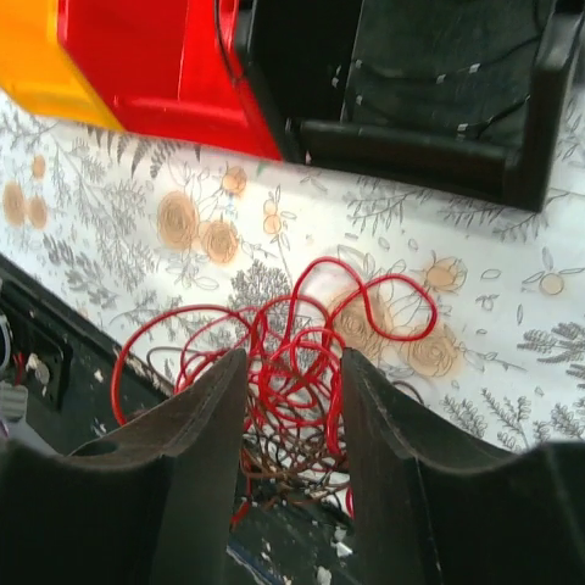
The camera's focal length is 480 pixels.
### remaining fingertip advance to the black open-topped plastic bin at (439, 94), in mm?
130 millimeters.

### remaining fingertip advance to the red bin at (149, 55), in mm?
206 millimeters.

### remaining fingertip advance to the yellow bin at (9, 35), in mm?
261 millimeters.

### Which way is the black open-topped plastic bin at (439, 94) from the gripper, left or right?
Right.

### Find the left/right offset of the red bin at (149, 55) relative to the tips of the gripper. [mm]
87 millimeters left.

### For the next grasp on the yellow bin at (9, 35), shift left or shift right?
Left.

